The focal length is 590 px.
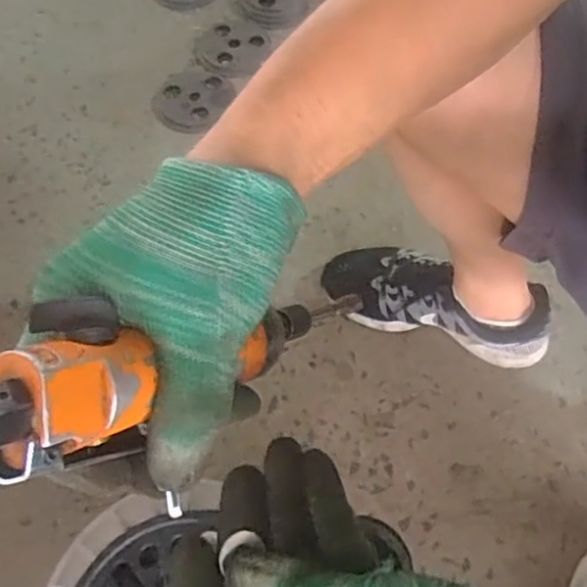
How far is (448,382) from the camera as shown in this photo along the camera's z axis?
2.418 ft

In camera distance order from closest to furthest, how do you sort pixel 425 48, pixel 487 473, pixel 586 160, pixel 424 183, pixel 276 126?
pixel 276 126, pixel 425 48, pixel 586 160, pixel 424 183, pixel 487 473

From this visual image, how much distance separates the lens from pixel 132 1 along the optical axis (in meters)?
1.00

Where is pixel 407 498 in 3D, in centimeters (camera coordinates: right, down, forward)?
(13.1, 22.7, 68.8)

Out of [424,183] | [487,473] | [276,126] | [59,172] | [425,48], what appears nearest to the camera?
[276,126]

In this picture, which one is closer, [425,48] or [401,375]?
[425,48]

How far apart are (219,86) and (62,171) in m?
0.27

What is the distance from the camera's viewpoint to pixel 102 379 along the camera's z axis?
8.23 inches

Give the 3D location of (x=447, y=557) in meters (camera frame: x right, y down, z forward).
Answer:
(0.169, 0.280, 0.660)

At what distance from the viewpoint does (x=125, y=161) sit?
34.43 inches

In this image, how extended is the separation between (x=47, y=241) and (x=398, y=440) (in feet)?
1.75

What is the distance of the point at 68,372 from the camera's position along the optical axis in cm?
19.8

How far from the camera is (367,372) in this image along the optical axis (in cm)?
74.2

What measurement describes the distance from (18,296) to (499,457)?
25.05 inches

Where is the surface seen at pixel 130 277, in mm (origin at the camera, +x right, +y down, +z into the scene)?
(-58, -7, 221)

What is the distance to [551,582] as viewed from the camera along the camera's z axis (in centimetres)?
65.0

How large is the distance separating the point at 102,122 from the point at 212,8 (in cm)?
28.7

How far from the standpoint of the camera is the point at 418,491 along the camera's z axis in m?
0.69

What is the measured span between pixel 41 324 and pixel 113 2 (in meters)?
0.97

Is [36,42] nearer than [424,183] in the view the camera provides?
No

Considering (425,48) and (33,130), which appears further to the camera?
(33,130)

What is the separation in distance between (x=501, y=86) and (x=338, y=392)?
0.46 meters

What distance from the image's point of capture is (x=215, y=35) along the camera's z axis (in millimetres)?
965
